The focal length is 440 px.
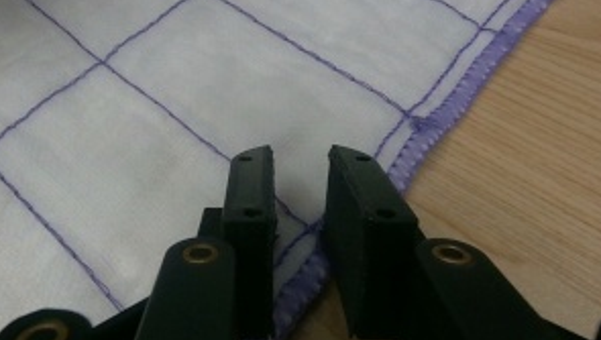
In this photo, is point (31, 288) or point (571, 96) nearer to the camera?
point (31, 288)

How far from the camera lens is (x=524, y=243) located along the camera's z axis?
114mm

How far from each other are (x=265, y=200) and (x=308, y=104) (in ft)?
0.203

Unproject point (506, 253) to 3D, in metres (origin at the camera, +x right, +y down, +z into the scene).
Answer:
(0.049, 0.020, 0.112)

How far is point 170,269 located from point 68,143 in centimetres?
8.0

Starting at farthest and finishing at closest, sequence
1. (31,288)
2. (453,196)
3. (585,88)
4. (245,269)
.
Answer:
(585,88) > (453,196) > (31,288) > (245,269)

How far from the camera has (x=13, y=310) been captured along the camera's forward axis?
0.096 m

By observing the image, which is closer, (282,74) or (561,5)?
(282,74)

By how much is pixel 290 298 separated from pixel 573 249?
0.229 ft

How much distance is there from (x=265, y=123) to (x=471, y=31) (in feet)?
0.249

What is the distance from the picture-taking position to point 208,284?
2.24 inches

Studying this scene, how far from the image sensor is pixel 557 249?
0.113m

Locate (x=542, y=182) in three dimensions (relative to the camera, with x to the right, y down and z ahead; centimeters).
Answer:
(6.3, 0.3, 12.3)

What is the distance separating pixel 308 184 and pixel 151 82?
0.192 feet

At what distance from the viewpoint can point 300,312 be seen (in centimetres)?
10.1

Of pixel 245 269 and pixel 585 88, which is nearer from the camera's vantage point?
pixel 245 269

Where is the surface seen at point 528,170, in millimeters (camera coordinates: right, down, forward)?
(60, 0, 125)

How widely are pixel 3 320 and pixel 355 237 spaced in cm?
8.3

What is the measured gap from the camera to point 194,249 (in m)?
0.064

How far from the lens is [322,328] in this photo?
0.100 meters

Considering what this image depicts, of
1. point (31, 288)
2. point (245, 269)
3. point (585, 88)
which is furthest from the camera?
point (585, 88)

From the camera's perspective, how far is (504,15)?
15.3cm

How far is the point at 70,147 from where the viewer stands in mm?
119
